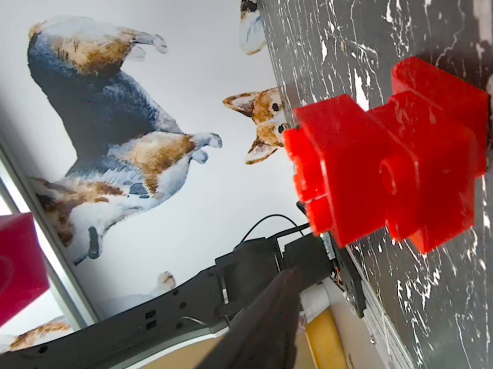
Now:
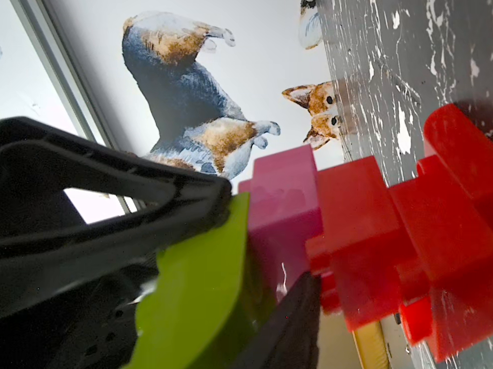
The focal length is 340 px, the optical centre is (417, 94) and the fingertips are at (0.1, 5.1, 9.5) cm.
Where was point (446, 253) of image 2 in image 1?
[425, 142]
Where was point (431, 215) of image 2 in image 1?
[408, 118]
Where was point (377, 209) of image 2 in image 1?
[359, 124]
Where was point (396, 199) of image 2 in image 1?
[375, 117]
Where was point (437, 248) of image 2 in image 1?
[417, 139]
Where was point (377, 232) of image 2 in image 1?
[362, 138]
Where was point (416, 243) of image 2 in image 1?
[398, 139]
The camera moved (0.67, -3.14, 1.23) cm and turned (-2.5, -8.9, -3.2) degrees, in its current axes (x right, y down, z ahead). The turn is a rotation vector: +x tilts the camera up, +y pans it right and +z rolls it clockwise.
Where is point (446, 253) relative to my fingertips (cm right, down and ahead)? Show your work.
In image 1: (425, 142)
Lens distortion: small
With the camera's turn undone = (425, 142) rotated by (2.5, 8.9, 3.2) degrees = (476, 129)
Parallax in y = 129 - 253 = -124 px
Pixels from centre = 129 - 94 = 35 px
Depth = (focal length · move down - pixels from centre · move ahead) / parallax = (340 · (-3.14) - 35 · 1.23) / (-124) = (-1067.6 - 43.05) / (-124) = -1110.65 / (-124) = 9.0 cm
Right of the camera ≈ 0.8 cm
Down from the camera ≈ 3.9 cm
From the fingertips = (right, down, depth) - fingertips = (0.8, 3.9, 9.0) - (0.1, 5.1, 9.5) = (0.7, -1.2, -0.5) cm
Would closing now pinch that exact spot? maybe
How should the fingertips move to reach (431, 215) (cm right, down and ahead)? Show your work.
In image 1: (408, 118)
Lens distortion: small
With the camera's turn undone = (408, 118) rotated by (2.5, 8.9, 3.2) degrees = (460, 104)
Parallax in y = 104 - 215 = -111 px
Pixels from centre = 104 - 94 = 10 px
Depth = (focal length · move down - pixels from centre · move ahead) / parallax = (340 · (-3.14) - 10 · 1.23) / (-111) = (-1067.6 - 12.3) / (-111) = -1079.9 / (-111) = 9.7 cm
Right of the camera ≈ 0.4 cm
Down from the camera ≈ 3.2 cm
From the fingertips = (right, down, depth) - fingertips = (0.4, 3.2, 9.7) - (0.1, 5.1, 9.5) = (0.3, -1.9, 0.2) cm
Would closing now pinch that exact spot? maybe
